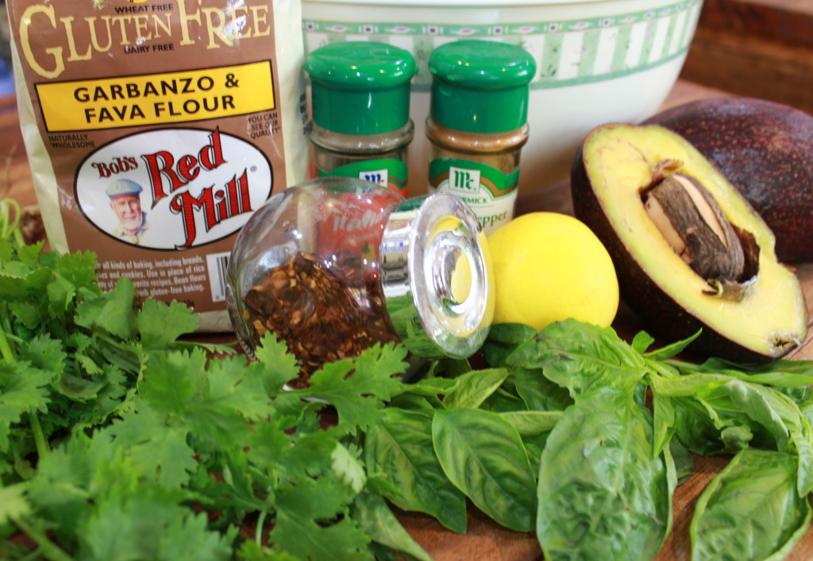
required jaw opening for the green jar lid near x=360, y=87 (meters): 0.042
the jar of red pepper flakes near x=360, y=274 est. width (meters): 0.066
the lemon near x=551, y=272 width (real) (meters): 0.057
